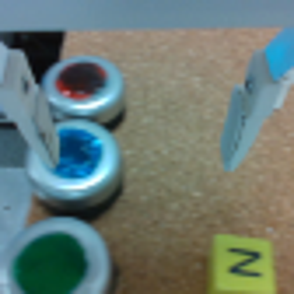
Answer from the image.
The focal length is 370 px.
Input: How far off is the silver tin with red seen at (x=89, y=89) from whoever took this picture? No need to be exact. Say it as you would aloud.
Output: two hundred ninety-nine millimetres
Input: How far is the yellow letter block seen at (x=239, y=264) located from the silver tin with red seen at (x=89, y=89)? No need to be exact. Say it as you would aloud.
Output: one hundred seventy-four millimetres
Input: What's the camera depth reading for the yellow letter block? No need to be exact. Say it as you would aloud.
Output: two hundred twenty-five millimetres
